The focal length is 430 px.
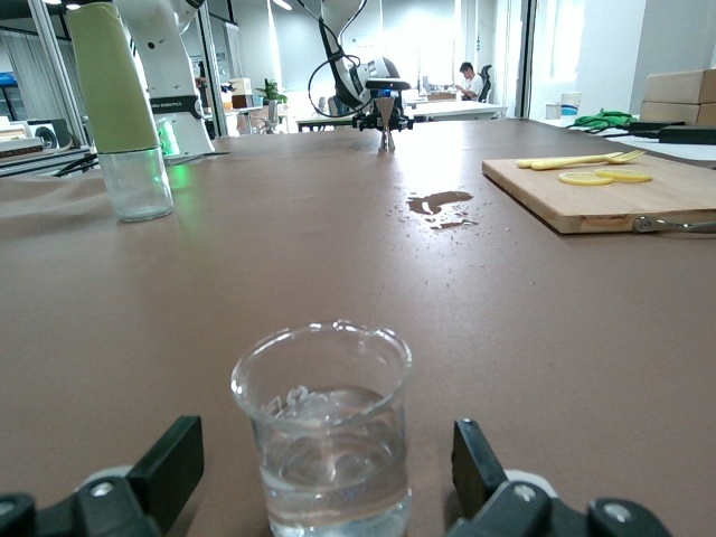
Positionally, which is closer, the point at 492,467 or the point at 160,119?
the point at 492,467

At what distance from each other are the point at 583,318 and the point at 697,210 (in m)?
0.22

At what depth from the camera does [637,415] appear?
0.17m

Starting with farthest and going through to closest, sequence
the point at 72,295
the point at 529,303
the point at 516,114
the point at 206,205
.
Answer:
the point at 516,114
the point at 206,205
the point at 72,295
the point at 529,303

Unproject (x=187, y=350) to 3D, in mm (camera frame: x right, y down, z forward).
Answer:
(-98, 45, 243)

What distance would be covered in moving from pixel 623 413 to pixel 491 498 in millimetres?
97

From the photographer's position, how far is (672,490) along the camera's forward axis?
0.465 ft

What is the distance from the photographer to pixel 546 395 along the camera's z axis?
0.19 m

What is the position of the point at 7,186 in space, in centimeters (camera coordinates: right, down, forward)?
(-67.5, -16.1, 81.9)

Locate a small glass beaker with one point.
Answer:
(326,430)

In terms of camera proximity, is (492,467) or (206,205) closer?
(492,467)

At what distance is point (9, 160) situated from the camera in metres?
1.53

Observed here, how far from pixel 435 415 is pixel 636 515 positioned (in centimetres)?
9.3

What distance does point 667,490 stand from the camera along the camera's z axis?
0.14m

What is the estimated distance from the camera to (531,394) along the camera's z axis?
0.19 m

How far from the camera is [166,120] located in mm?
1022

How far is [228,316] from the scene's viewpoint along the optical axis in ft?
0.91

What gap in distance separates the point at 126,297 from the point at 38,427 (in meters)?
0.14
